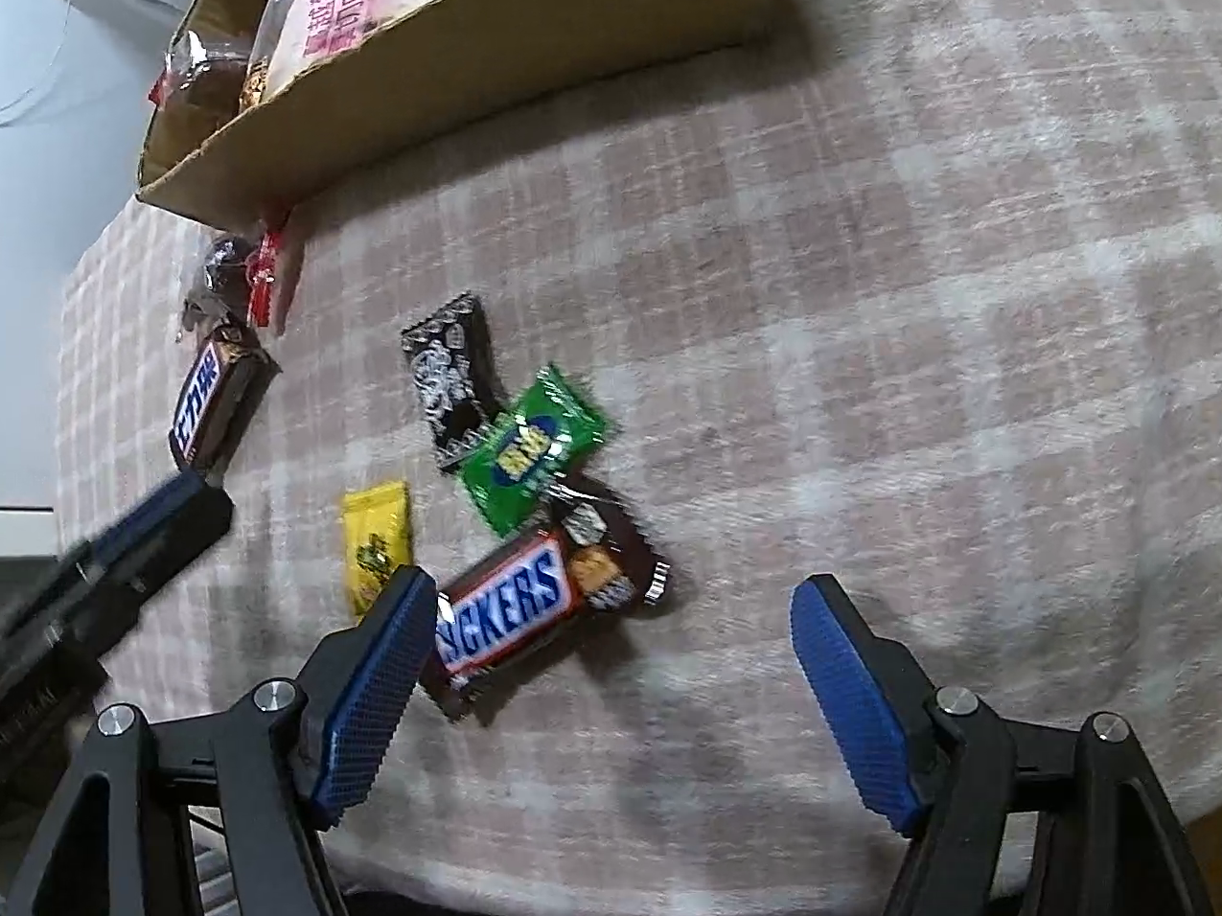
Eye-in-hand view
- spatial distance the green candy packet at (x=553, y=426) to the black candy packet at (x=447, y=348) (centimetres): 4
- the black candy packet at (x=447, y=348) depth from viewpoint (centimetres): 17
